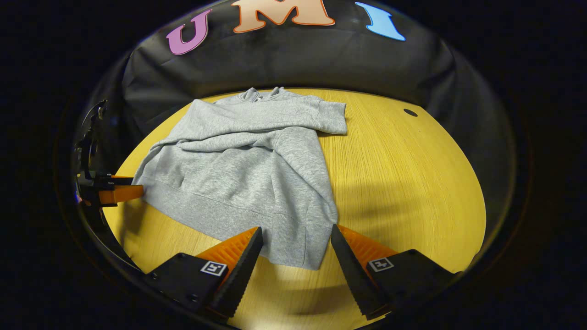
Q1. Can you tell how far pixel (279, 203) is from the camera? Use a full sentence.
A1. The range from the camera to pixel (279, 203) is 6.2 inches.

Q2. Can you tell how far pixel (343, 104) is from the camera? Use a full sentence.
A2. The range from the camera to pixel (343, 104) is 10.4 inches.

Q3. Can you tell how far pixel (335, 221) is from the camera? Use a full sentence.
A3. The range from the camera to pixel (335, 221) is 5.8 inches.

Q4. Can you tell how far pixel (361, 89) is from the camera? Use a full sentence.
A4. The range from the camera to pixel (361, 89) is 17.2 inches.

